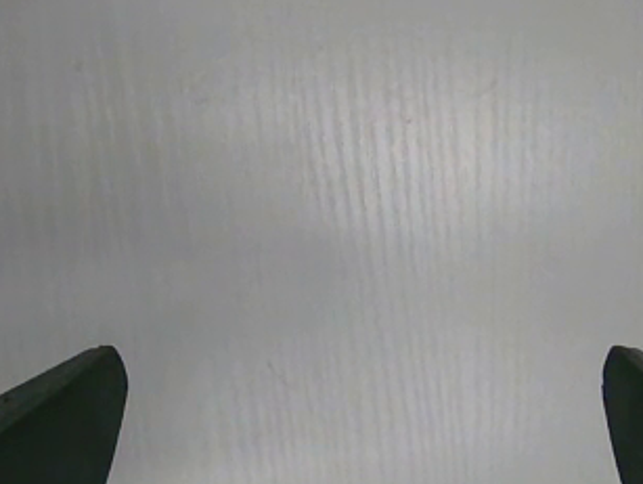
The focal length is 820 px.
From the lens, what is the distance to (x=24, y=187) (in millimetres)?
231

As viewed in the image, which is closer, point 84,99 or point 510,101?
point 84,99

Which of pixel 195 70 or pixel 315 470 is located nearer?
pixel 195 70

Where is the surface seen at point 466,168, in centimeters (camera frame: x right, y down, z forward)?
(4.5, -2.3, 25.4)

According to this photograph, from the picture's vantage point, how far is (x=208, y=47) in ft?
0.772

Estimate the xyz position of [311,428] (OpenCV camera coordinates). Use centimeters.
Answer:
(-0.3, 5.8, 25.6)

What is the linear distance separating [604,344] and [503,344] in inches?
1.46

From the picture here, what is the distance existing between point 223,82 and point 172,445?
10.8 cm

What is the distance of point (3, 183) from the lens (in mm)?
230

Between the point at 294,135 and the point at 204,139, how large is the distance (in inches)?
1.02

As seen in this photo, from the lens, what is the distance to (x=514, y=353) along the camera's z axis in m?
0.266

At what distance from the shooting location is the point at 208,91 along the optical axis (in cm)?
23.7

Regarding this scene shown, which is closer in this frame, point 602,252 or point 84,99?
point 84,99

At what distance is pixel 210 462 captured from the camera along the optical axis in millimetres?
252

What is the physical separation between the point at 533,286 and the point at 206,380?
0.355ft

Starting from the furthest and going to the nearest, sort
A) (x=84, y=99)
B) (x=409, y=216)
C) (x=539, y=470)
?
(x=539, y=470), (x=409, y=216), (x=84, y=99)

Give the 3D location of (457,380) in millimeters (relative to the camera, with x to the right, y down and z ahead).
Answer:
(44, 45, 264)

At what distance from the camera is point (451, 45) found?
24.8cm

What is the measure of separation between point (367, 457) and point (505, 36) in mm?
139

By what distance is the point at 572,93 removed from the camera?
0.258 metres

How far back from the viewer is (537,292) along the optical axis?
0.869ft

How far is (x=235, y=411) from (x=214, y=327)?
0.027m

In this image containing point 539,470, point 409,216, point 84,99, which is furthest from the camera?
point 539,470
